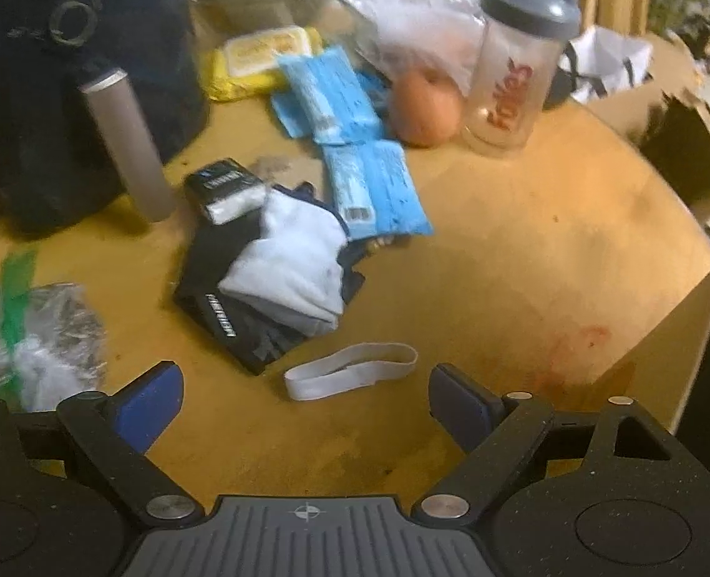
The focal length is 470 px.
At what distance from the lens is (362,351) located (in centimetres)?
30.6

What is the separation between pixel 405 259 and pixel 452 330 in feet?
0.22

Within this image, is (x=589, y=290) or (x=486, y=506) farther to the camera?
(x=589, y=290)

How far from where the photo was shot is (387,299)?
13.41 inches

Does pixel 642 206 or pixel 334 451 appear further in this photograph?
pixel 642 206

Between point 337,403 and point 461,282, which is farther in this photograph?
point 461,282

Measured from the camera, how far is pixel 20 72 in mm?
221

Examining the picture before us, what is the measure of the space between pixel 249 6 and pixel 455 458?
1.541 feet

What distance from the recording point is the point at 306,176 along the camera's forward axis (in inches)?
14.95

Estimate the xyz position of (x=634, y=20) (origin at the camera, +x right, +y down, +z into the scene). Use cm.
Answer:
(78.2, -69.7, 92.8)

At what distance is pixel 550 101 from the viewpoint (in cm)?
47.6

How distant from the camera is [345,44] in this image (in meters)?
0.47

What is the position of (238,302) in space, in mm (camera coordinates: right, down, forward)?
(-76, 10, 298)

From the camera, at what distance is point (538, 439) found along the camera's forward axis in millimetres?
82

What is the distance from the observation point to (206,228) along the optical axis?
0.34m

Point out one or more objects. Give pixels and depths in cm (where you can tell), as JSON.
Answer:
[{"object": "white elastic band", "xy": [350, 368]}, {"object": "black garment", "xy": [217, 309], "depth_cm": 29.7}, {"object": "white sock", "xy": [291, 265], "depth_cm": 28.7}]

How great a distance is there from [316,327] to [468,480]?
0.23 meters

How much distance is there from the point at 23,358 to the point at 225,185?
0.20 meters
